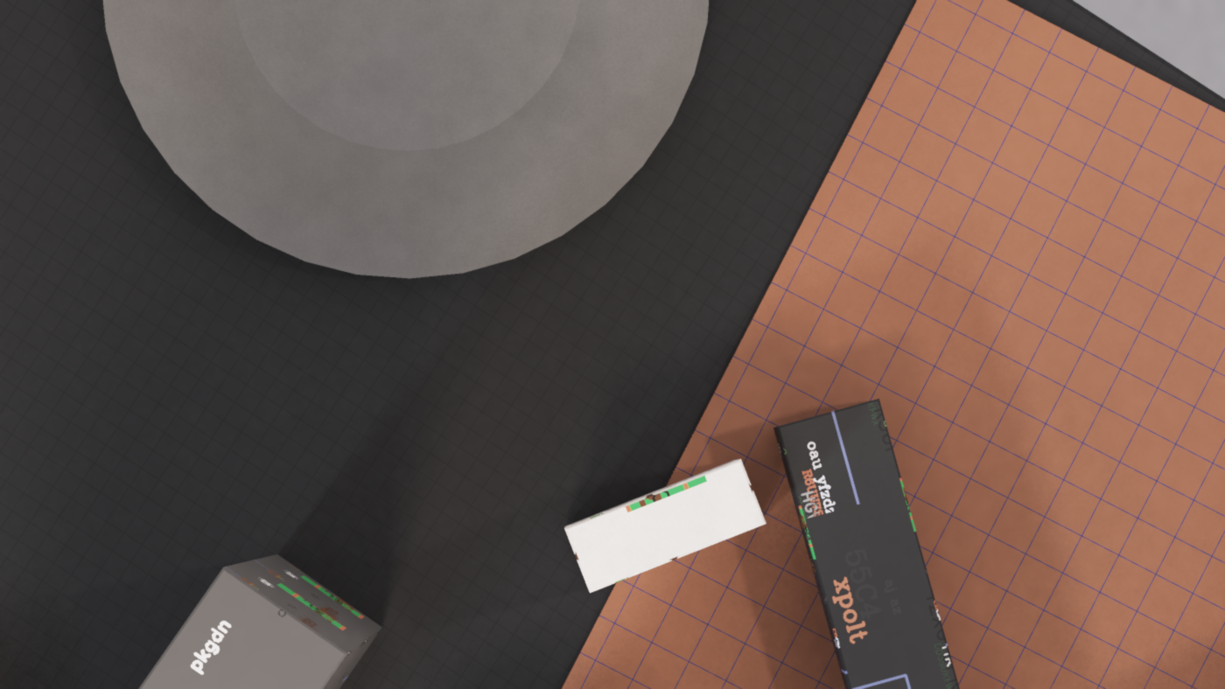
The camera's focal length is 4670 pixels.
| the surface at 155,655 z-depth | 6 ft |
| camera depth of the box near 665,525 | 6 ft |
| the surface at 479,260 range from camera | 6 ft |
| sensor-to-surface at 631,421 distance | 6 ft |
